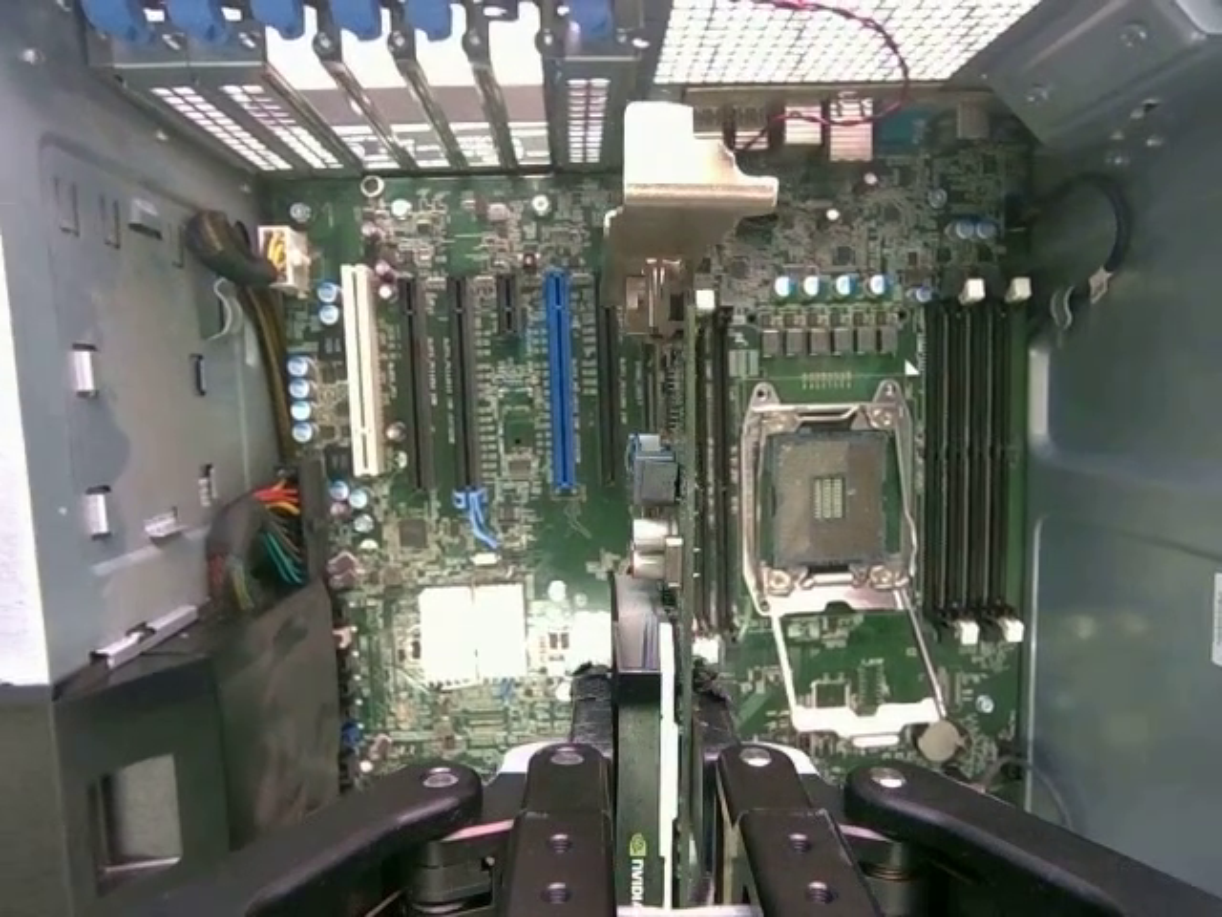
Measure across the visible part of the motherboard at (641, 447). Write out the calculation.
Physical span: about 31.4 cm
Edge pixels: (302, 452), (1020, 442)
Span in the image = sqrt((1020 - 302)^2 + (452 - 442)^2) = 718 px
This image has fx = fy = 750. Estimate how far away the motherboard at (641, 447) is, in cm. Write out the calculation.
Depth = focal length * physical span / span in the image = 750 * 31.4 / 718 = 32.8 cm
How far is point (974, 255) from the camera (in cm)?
32.6
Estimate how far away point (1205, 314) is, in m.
0.239
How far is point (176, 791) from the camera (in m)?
0.204
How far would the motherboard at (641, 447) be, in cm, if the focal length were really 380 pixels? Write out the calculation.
Depth = focal length * physical span / span in the image = 380 * 31.4 / 718 = 16.6 cm
